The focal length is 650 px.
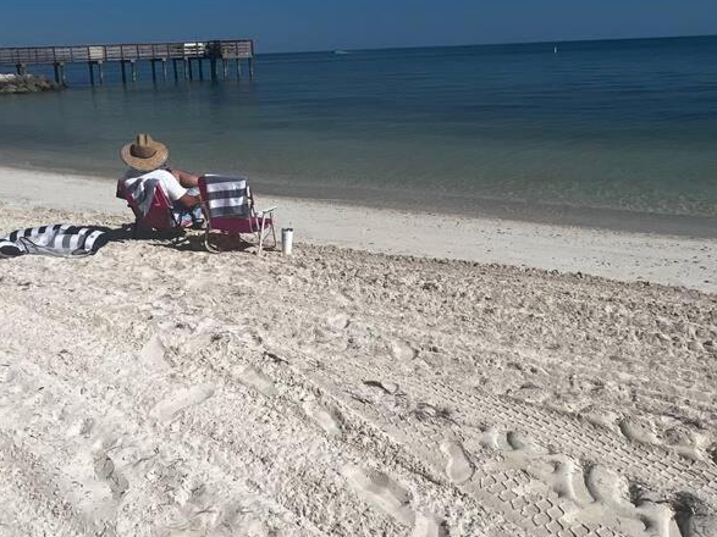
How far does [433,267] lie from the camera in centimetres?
616

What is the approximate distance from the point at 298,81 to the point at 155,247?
48.7 metres

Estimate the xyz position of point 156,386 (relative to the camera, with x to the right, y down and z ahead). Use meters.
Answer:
(-1.13, 0.66, 3.62)

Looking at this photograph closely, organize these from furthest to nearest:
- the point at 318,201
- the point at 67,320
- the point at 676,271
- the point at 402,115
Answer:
the point at 402,115, the point at 318,201, the point at 676,271, the point at 67,320

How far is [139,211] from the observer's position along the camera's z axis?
6.51m

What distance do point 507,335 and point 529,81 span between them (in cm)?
4033

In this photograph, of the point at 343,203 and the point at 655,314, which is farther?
the point at 343,203

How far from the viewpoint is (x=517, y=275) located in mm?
5955

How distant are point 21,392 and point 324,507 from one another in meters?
1.89

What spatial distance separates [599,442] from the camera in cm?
327

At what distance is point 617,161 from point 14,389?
484 inches

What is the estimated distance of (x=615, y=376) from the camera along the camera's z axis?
13.0 ft

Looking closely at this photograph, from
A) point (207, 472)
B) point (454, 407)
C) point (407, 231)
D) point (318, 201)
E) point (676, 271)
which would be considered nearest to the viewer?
point (207, 472)

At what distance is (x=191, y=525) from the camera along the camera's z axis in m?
2.58

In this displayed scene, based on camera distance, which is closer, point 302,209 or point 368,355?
point 368,355

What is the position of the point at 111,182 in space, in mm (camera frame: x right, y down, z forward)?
(-4404, -1538, 11275)

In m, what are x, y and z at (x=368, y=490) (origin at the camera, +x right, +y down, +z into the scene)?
(0.04, 0.95, 2.86)

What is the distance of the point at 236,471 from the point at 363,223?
5501 mm

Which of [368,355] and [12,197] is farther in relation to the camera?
[12,197]

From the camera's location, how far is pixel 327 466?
300 cm

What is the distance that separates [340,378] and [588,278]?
3.08 meters

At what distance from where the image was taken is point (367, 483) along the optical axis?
2895mm

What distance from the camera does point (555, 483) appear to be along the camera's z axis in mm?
2948
